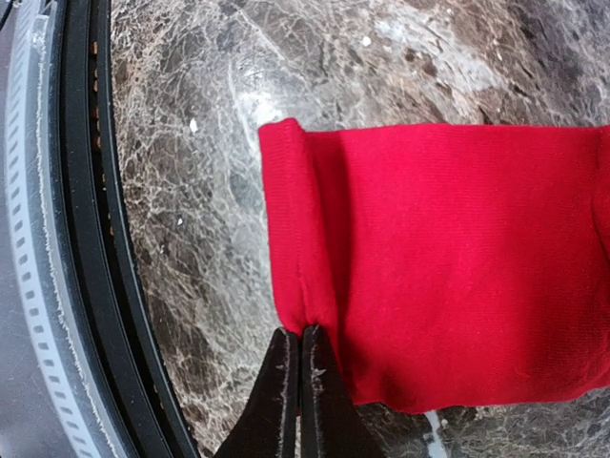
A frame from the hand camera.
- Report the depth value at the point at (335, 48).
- Around 88 mm.
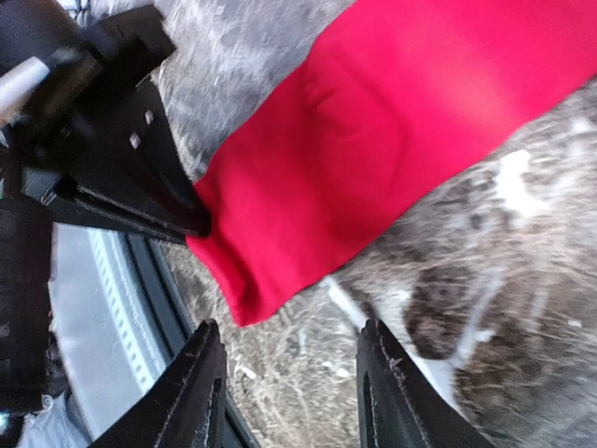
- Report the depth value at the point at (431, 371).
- Around 95 mm.
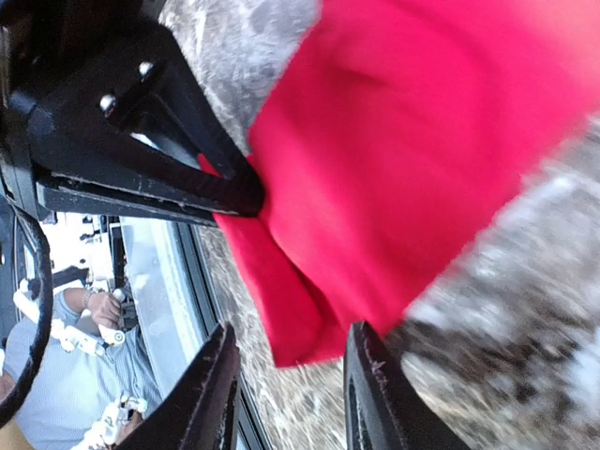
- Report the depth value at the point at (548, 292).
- Around 47 mm.
